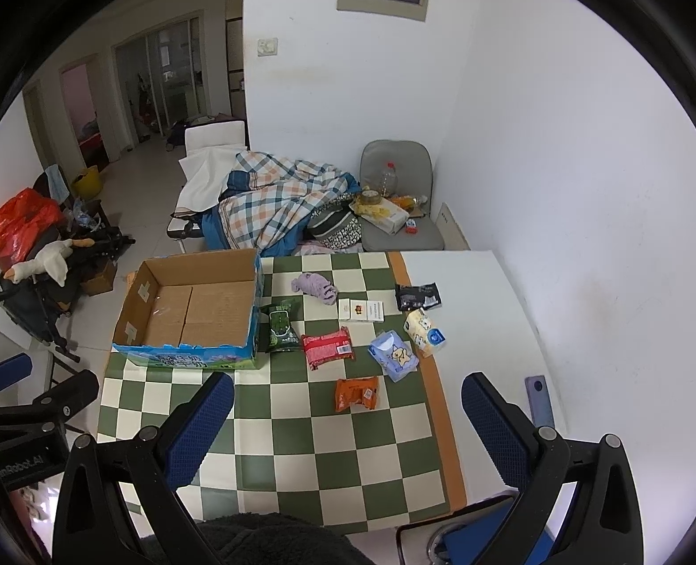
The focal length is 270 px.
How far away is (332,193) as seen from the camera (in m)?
1.174

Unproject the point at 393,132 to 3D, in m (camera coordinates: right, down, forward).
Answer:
(0.221, -0.731, 1.179)

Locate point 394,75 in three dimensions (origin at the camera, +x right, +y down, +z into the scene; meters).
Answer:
(0.204, -0.923, 0.944)

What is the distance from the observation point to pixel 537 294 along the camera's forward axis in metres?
0.648

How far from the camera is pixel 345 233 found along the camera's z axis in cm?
125.3

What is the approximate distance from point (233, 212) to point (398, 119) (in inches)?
34.81

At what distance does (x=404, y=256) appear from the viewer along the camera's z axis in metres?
0.762

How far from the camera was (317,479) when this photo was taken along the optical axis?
39.3cm

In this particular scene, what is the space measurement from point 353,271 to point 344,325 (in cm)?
16.5

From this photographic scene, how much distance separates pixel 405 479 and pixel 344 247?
1020mm

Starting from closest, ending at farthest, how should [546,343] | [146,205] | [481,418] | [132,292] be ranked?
[481,418], [132,292], [546,343], [146,205]

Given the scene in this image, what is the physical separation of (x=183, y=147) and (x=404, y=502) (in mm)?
4098

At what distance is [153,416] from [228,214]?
93.7cm

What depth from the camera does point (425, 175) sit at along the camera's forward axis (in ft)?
4.254

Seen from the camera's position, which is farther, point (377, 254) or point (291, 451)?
point (377, 254)

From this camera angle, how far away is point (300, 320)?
1.990 ft

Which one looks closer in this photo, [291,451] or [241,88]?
[291,451]

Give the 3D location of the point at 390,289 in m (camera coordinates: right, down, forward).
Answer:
(0.108, 0.016, 0.685)

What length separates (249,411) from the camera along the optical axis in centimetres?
46.5

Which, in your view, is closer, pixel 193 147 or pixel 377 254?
pixel 377 254

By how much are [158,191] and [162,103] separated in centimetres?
223.2

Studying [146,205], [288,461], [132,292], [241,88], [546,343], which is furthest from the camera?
[241,88]

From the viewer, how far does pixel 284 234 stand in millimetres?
1165
